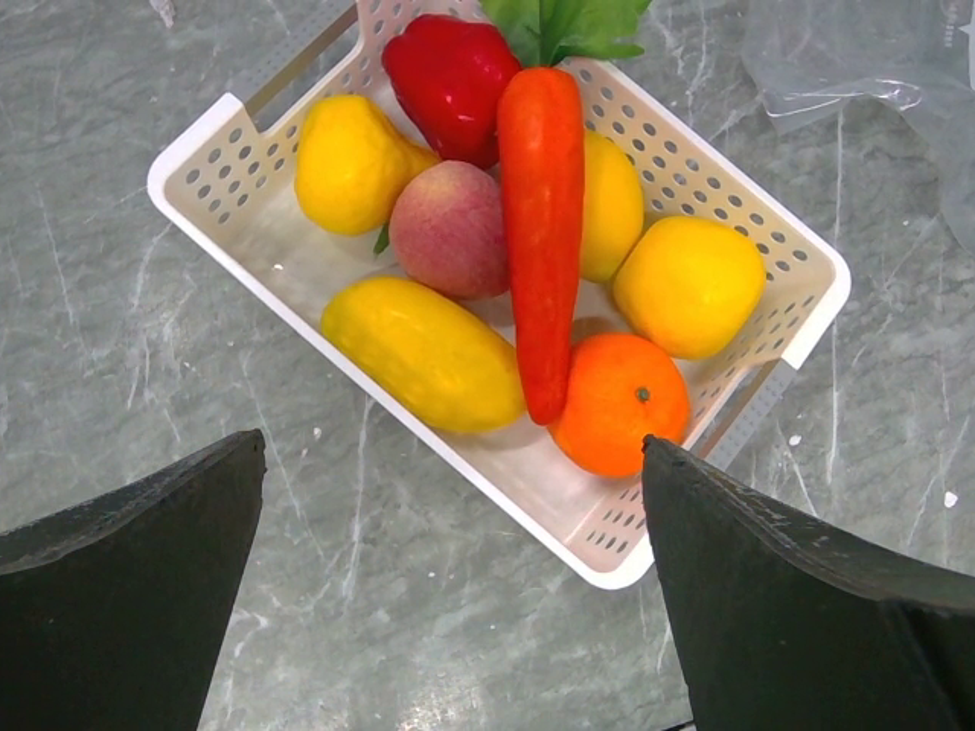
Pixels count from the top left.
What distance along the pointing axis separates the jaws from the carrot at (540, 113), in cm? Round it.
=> Approx. 21 cm.
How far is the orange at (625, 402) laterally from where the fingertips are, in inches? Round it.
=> 3 in right, roughly.
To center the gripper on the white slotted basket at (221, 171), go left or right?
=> For the white slotted basket at (221, 171), it's left.
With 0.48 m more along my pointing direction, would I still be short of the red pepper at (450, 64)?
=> no
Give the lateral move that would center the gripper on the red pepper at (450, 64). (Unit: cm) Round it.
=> Maybe 1 cm left.
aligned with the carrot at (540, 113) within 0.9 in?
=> no
